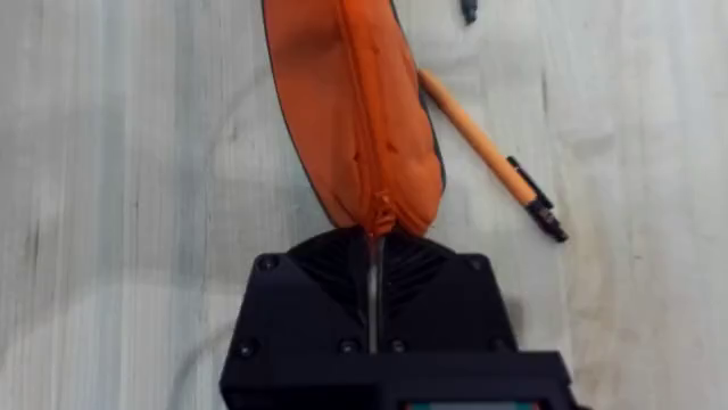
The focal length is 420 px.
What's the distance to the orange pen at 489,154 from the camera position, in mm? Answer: 272
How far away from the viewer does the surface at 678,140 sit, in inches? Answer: 11.3
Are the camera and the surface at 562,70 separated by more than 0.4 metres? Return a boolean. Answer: False
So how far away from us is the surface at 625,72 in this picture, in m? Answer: 0.290
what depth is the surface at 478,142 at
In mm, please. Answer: 274
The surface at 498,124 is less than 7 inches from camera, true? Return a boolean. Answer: False
